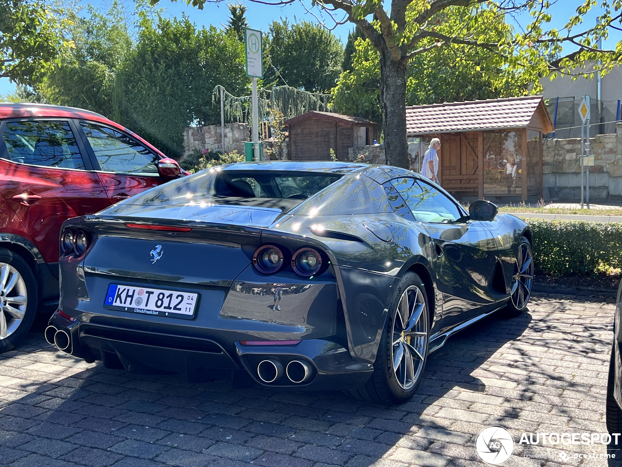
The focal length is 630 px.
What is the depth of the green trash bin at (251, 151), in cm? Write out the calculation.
Endpoints: (251, 141), (251, 161)
Real span ~ 32.4 cm
Span in the image = 161 - 141 = 20 px
Distance from the camera = focal length * real span / span in the image = 630 * 32.4 / 20 = 1020.6 cm
